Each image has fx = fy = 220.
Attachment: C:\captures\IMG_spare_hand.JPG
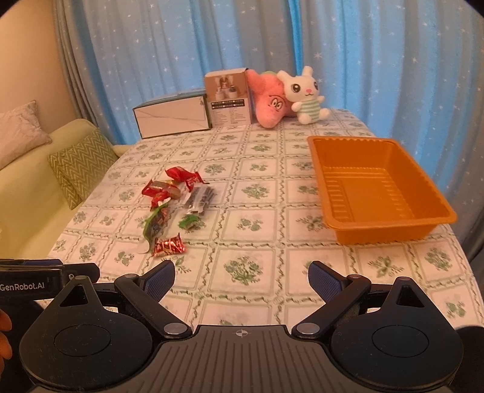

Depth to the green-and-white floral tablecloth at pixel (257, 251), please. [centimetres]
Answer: 32.6 centimetres
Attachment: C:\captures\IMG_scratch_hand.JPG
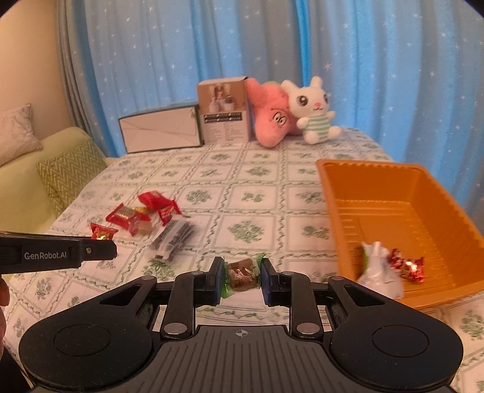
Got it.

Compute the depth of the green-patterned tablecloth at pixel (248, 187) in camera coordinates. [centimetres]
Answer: 42.3 centimetres
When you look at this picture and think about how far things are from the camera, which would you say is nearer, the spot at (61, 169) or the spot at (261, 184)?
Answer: the spot at (261, 184)
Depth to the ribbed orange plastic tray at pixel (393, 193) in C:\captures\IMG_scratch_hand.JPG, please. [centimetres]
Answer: 33.8 centimetres
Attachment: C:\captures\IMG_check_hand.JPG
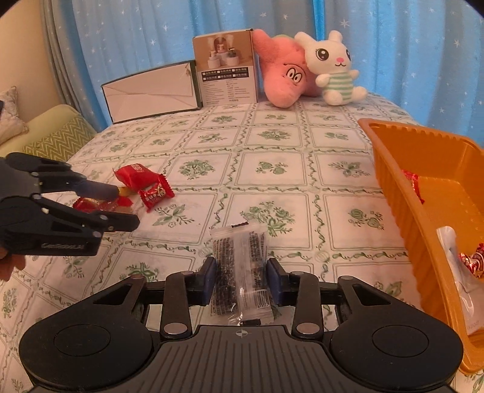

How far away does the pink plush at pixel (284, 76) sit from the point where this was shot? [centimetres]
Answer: 43.2 centimetres
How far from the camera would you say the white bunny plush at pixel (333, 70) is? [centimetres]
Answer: 38.9 centimetres
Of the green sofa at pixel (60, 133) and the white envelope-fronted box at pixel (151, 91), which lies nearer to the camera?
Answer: the white envelope-fronted box
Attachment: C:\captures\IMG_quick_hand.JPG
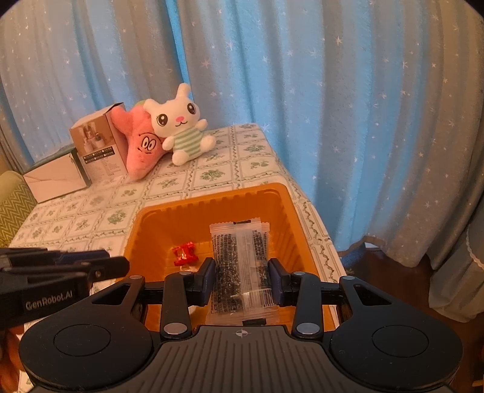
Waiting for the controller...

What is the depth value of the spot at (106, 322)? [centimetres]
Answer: 5.3 centimetres
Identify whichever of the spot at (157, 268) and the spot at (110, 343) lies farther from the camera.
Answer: the spot at (157, 268)
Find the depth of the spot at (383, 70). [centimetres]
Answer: 51.8 centimetres
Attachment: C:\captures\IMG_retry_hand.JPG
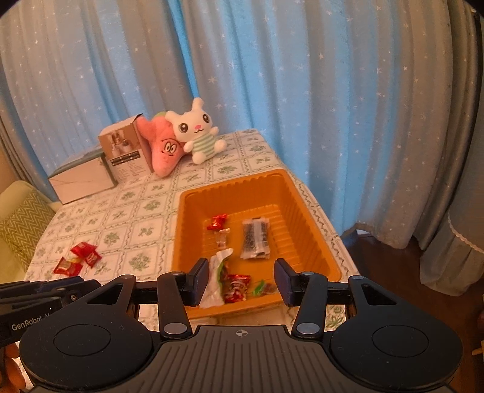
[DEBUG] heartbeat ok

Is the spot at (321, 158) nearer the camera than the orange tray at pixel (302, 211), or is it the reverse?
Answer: the orange tray at pixel (302, 211)
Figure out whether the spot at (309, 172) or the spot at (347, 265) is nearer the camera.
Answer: the spot at (347, 265)
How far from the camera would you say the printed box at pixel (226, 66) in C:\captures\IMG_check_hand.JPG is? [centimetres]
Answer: 44.4 centimetres
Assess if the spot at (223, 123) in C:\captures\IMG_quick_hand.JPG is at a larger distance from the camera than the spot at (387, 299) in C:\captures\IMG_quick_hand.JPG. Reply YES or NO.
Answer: YES
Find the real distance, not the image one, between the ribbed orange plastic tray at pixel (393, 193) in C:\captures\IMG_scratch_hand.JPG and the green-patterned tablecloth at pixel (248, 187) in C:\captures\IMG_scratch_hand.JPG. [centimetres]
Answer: 27.2 centimetres
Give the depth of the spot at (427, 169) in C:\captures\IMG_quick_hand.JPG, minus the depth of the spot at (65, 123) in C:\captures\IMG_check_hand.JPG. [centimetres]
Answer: -26.0 centimetres
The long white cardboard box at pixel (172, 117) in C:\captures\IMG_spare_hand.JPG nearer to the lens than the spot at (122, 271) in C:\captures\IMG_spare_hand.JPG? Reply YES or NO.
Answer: NO
